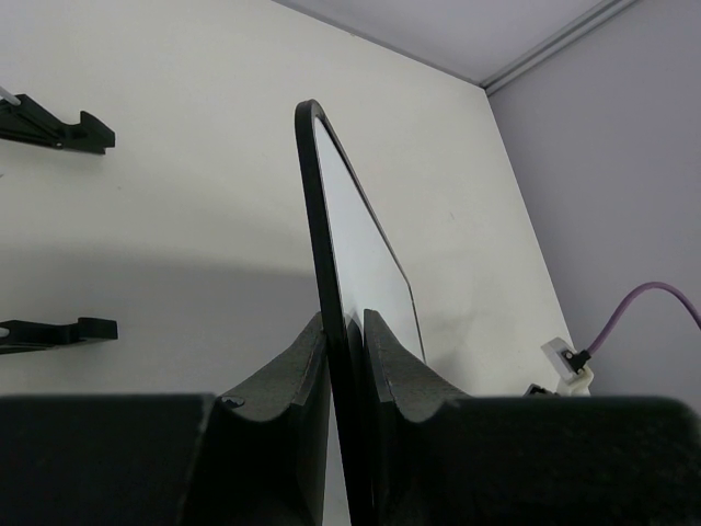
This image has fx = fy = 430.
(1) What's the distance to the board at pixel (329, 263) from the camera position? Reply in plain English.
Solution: In camera coordinates, the board at pixel (329, 263) has a depth of 12.3 cm.
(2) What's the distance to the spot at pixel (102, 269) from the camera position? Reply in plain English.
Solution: In camera coordinates, the spot at pixel (102, 269) has a depth of 31.2 cm.
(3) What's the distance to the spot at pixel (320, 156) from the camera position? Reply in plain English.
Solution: In camera coordinates, the spot at pixel (320, 156) has a depth of 13.8 cm.
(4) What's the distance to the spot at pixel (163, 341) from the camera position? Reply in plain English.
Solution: In camera coordinates, the spot at pixel (163, 341) has a depth of 32.5 cm.
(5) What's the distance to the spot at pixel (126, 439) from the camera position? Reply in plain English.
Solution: In camera coordinates, the spot at pixel (126, 439) has a depth of 3.2 cm.
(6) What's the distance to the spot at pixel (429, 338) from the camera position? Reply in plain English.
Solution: In camera coordinates, the spot at pixel (429, 338) has a depth of 53.5 cm.
